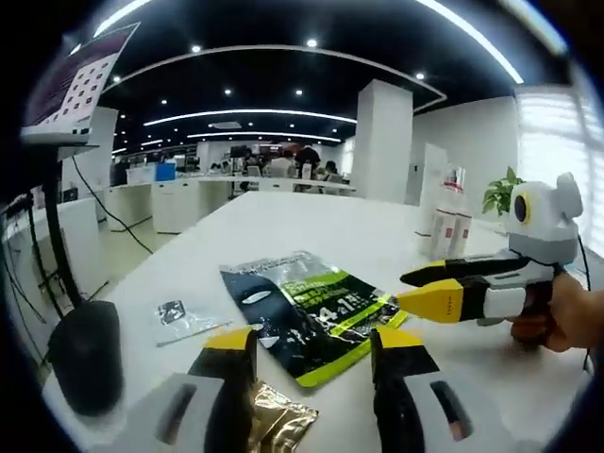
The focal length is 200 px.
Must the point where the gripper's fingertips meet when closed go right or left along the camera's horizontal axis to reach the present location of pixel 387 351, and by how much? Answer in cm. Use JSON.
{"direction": "right", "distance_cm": 3.9}

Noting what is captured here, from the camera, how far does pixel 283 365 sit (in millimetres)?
96

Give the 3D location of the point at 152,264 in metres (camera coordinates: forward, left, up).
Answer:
(0.175, 0.181, -0.030)

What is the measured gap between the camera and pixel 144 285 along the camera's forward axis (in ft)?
0.45

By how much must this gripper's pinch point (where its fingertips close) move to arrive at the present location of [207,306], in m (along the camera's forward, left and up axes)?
(0.011, 0.078, -0.003)

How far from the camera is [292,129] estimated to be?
15.204 feet

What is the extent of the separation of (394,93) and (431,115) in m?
0.93

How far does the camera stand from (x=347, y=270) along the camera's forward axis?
0.22 metres

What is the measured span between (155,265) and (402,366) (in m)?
0.24

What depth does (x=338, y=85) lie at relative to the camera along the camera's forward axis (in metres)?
2.70

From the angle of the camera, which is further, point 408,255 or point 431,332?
point 408,255

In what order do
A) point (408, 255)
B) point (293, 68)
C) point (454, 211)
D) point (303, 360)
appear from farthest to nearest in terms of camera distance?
1. point (293, 68)
2. point (408, 255)
3. point (454, 211)
4. point (303, 360)

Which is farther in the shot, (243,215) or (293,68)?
(293,68)

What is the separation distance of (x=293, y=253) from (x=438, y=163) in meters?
0.26

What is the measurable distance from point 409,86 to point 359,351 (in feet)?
11.32

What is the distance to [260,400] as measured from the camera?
2.78 inches

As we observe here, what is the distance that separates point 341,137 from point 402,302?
17.488ft

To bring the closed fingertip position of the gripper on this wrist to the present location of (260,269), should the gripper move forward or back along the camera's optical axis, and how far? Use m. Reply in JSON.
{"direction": "forward", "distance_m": 0.080}

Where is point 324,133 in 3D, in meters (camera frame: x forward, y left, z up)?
(4.715, -0.360, 2.737)

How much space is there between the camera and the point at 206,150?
439.6cm

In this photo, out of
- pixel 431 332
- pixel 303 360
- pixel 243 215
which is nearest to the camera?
pixel 303 360

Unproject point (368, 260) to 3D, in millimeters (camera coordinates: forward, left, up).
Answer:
(251, -75, -30)

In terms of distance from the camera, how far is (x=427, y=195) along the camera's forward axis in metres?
0.27

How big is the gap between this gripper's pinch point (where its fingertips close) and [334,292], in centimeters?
5.4

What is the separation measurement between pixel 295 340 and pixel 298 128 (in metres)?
5.39

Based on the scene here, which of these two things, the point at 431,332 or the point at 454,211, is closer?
the point at 431,332

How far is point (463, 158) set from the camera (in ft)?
6.53
